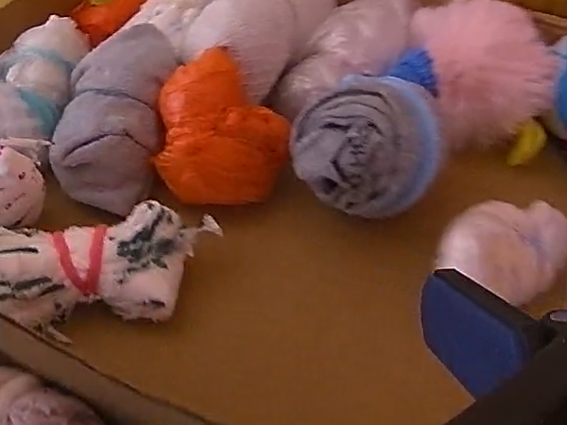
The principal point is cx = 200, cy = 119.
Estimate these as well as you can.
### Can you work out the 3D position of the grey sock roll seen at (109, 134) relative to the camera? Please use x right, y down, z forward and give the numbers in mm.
[-30, 9, 243]

